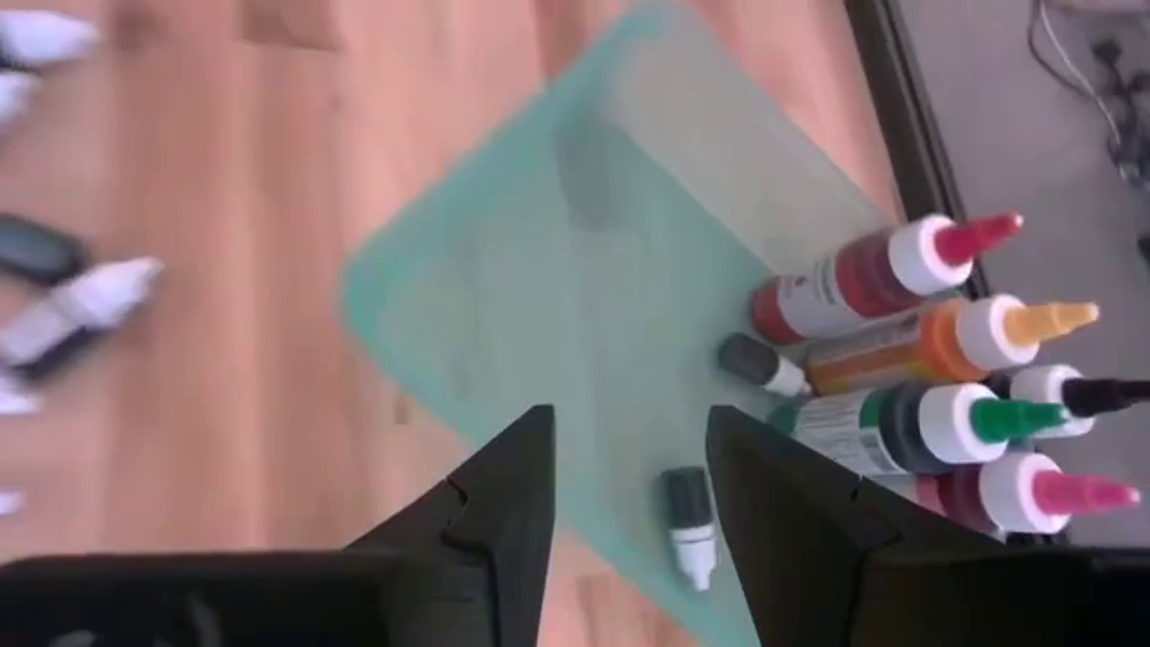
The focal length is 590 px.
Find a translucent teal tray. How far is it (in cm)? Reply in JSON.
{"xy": [548, 286], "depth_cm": 25.9}
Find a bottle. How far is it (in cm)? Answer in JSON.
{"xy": [904, 263], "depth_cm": 21.8}
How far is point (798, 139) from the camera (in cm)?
24.3
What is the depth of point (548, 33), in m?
0.294
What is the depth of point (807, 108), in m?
0.349
